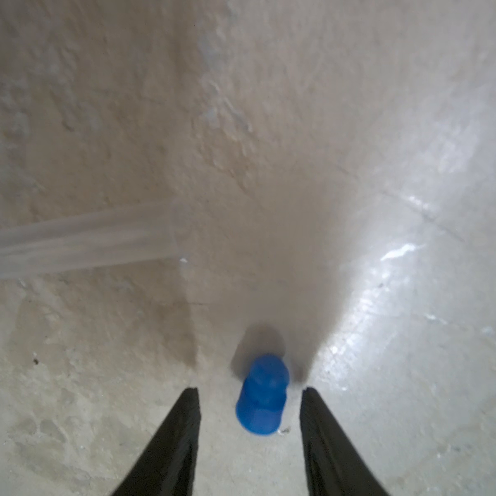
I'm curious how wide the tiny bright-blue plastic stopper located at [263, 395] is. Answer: ~1.5 centimetres.
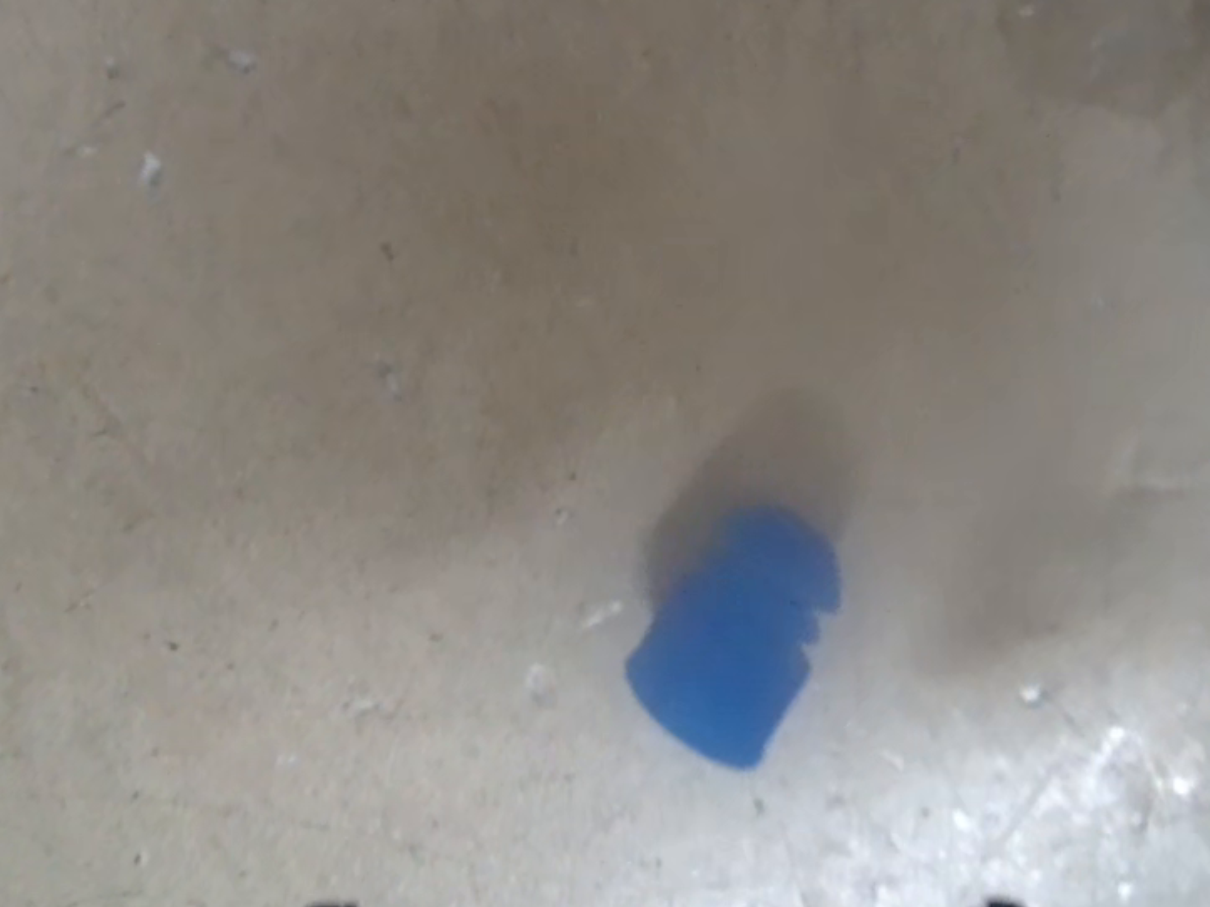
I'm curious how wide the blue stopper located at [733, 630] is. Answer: ~1.5 centimetres.
